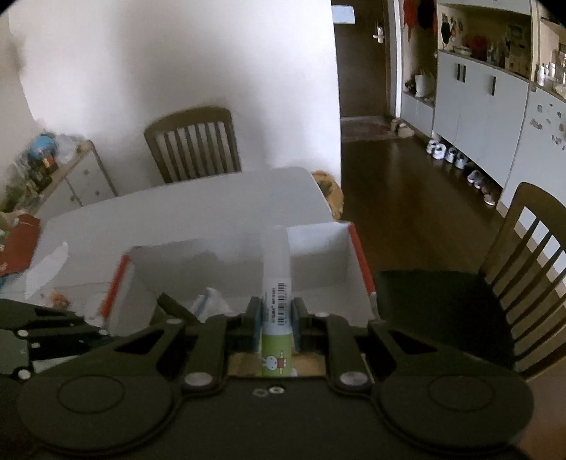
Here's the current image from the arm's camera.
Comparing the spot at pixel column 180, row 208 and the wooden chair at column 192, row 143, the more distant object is the wooden chair at column 192, row 143.
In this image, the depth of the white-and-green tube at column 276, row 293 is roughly 13.8 centimeters.
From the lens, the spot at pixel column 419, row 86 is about 202.6 centimeters away.
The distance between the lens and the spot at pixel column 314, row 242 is 29.5 centimeters.
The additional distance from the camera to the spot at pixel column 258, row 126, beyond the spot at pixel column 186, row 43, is 33.3 centimeters.
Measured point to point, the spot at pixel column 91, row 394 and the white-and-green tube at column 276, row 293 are 10.5 centimeters apart.
